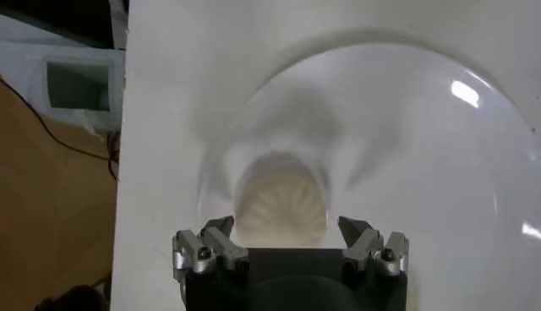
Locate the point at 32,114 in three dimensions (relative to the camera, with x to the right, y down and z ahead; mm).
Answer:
(-877, -153, 997)

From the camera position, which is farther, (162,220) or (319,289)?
(162,220)

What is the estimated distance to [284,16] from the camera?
0.257 metres

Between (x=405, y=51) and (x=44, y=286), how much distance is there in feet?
4.517

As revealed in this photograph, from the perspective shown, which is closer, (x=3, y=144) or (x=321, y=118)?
(x=321, y=118)

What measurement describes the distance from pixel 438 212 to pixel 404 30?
0.176 meters

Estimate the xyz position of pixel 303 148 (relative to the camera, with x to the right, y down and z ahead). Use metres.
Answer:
(0.028, -0.008, 0.255)

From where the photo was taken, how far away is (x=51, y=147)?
1004mm

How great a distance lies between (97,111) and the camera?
77.5 cm

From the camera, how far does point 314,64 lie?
0.760 feet

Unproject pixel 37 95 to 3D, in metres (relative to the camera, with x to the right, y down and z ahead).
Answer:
(-0.657, -0.169, 0.764)

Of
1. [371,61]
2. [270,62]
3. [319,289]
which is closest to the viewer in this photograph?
[319,289]

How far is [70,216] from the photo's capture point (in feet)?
3.333

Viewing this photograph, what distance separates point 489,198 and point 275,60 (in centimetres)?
23.7

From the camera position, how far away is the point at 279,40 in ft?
0.847

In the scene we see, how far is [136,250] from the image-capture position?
26.4 cm

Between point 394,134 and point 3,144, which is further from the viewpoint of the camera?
point 3,144

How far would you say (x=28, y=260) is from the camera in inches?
40.19

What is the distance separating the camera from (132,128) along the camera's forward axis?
260mm

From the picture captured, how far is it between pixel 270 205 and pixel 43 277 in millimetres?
1245

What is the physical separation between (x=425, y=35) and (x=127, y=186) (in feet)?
1.039

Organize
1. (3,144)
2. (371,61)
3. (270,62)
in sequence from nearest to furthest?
(371,61) < (270,62) < (3,144)

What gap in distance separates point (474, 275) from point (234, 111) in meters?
0.277
